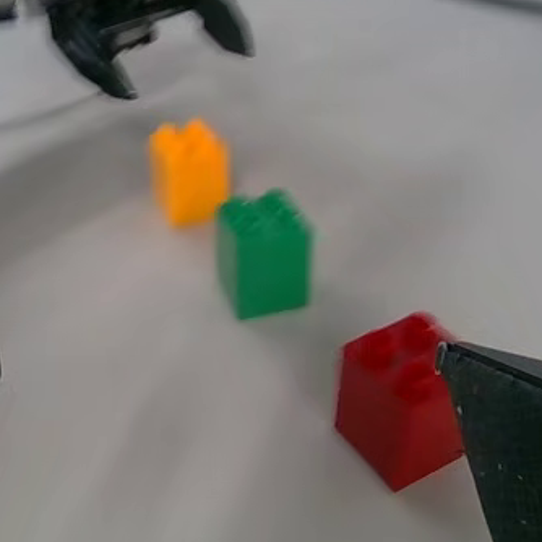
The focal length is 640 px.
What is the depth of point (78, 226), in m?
0.327
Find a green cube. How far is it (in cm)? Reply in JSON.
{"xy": [263, 239], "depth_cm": 24.1}
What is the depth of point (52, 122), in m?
0.432
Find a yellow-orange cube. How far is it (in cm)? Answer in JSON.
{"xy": [189, 158], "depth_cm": 30.1}
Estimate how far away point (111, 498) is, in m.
0.197
